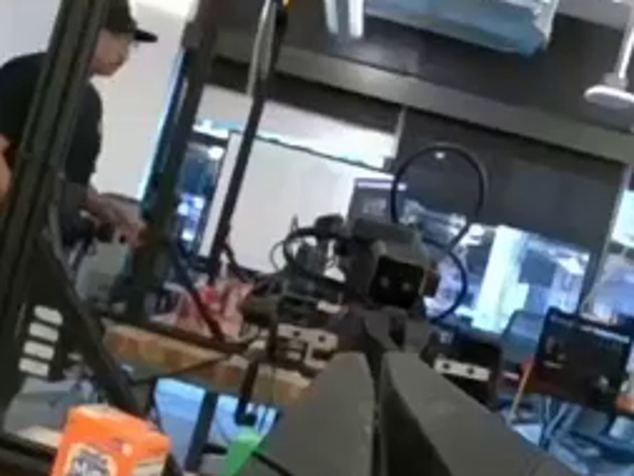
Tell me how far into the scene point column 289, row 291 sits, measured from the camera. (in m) 0.634 meters
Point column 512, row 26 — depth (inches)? 180.4 inches
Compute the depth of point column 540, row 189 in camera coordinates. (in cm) 466.9 centimeters
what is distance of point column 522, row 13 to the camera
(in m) 4.580 meters
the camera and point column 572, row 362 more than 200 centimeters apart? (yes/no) Yes
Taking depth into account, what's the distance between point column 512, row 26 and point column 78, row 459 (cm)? 437.5 centimeters
